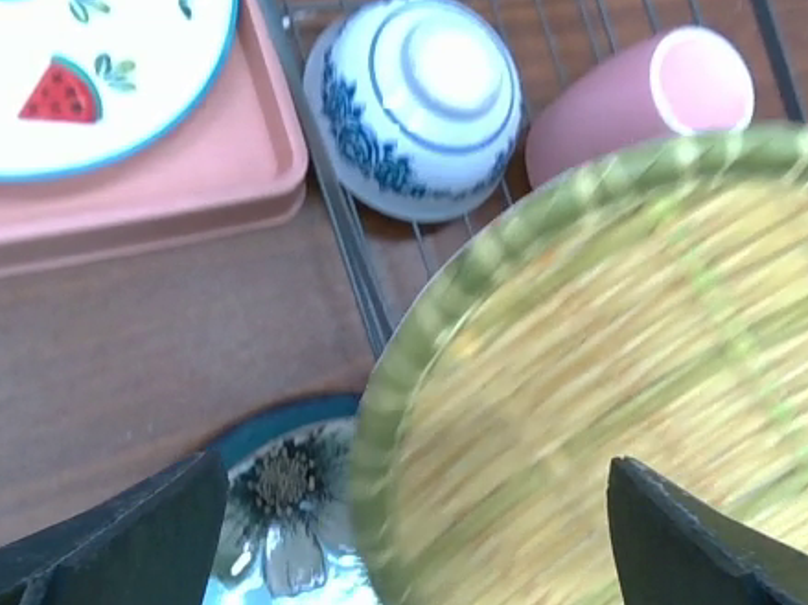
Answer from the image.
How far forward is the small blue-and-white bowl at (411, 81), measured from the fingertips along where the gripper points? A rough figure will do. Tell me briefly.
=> The approach-axis offset between the TCP and the small blue-and-white bowl at (411, 81) is 23 cm.
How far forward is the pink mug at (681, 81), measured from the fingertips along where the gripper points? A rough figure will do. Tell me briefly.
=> The approach-axis offset between the TCP and the pink mug at (681, 81) is 22 cm.
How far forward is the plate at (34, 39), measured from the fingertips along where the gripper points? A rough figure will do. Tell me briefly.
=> The approach-axis offset between the TCP and the plate at (34, 39) is 23 cm.
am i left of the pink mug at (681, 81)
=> Yes
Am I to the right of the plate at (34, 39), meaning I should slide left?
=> Yes
